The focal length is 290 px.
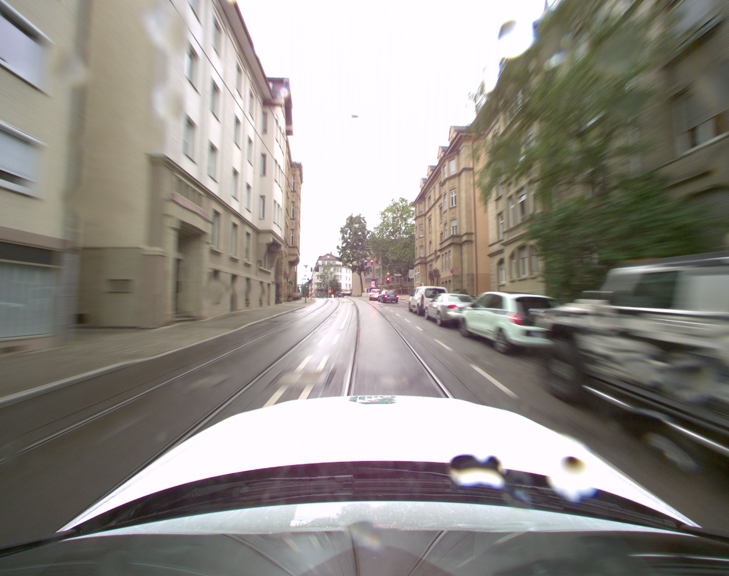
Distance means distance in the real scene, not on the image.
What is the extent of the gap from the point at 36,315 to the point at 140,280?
12.9 feet

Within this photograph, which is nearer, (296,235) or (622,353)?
(622,353)

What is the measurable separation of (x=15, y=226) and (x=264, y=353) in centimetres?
624

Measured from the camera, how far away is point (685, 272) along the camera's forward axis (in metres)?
2.62

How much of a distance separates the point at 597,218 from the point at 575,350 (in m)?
7.05

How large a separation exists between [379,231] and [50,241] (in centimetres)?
6717

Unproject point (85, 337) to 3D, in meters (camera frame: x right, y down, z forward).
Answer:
(-8.79, 1.53, 9.14)

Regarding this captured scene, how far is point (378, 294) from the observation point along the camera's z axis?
37105 millimetres

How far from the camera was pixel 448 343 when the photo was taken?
7938 millimetres

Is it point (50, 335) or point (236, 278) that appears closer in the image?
point (50, 335)

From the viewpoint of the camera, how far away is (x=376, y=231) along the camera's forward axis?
69900mm

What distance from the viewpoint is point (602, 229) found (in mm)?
8559

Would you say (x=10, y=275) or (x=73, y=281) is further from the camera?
(x=73, y=281)

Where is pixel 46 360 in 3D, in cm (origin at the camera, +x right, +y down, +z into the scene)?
(-658, 149, 602)

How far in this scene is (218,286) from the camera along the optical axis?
15673 mm

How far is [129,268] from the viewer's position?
11.0 meters

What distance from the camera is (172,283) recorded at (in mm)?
11495

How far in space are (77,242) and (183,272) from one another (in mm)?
5613

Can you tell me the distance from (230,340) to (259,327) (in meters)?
2.86

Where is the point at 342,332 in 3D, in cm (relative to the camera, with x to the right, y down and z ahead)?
(-75, 151, 977)

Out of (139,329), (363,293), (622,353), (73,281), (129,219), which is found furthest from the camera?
(363,293)

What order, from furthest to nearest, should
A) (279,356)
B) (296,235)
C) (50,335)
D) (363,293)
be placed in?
(363,293) → (296,235) → (50,335) → (279,356)

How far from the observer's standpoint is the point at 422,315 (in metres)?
16.3
